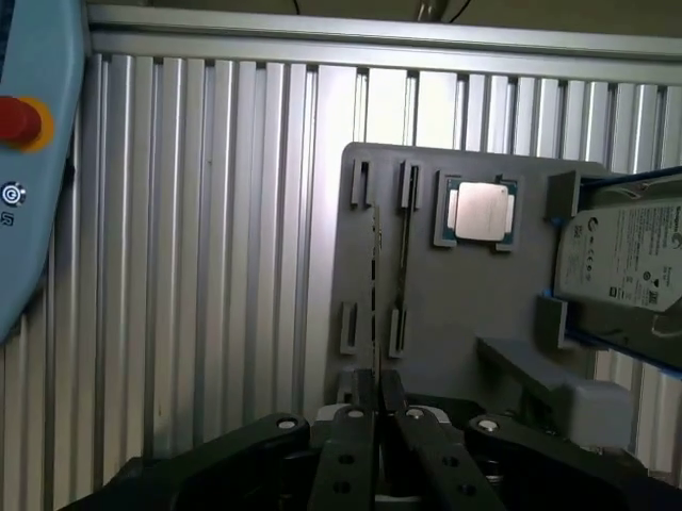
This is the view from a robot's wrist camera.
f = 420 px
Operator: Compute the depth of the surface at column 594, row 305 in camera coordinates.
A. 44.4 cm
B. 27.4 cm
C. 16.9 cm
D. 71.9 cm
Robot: B.
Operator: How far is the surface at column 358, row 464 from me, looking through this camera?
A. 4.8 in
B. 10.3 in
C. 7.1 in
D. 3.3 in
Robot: D.
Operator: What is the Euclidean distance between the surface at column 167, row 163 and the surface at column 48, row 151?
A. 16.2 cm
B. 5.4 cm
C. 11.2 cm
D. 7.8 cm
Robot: D.
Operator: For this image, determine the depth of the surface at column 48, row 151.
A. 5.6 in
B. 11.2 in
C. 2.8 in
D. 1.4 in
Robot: B.
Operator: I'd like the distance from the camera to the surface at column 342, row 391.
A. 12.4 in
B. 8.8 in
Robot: A.
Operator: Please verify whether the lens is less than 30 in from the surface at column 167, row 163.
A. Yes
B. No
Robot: A.
